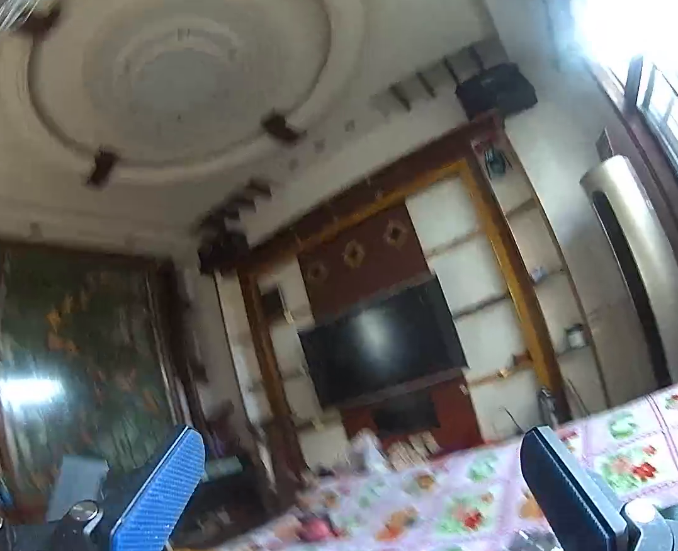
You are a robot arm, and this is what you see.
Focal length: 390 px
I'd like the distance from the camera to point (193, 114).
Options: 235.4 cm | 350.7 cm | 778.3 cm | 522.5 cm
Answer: 235.4 cm
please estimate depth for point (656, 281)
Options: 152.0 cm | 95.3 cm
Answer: 152.0 cm
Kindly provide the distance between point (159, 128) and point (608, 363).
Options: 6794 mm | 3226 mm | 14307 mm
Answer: 3226 mm
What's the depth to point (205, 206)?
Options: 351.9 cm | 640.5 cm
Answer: 351.9 cm
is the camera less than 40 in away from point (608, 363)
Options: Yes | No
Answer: No
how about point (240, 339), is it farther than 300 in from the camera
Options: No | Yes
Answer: No
